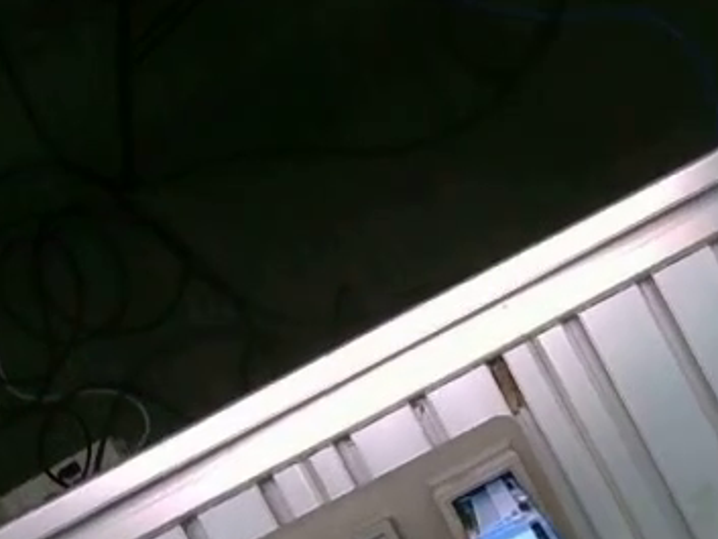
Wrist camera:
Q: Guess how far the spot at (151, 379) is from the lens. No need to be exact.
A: 1.2 m.
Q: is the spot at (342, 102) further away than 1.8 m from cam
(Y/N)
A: N.
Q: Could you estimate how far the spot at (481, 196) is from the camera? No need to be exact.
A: 1.2 m.
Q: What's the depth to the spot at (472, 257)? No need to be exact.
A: 1.2 m.
